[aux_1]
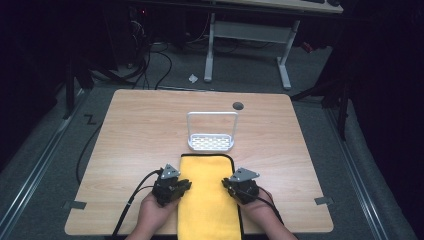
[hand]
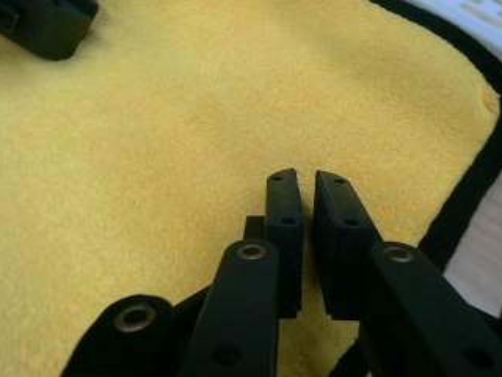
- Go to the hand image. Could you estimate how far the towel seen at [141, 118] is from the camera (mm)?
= 120
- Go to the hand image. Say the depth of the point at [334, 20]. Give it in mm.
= 145
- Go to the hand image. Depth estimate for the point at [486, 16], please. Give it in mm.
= 151
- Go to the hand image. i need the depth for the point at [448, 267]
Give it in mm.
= 101
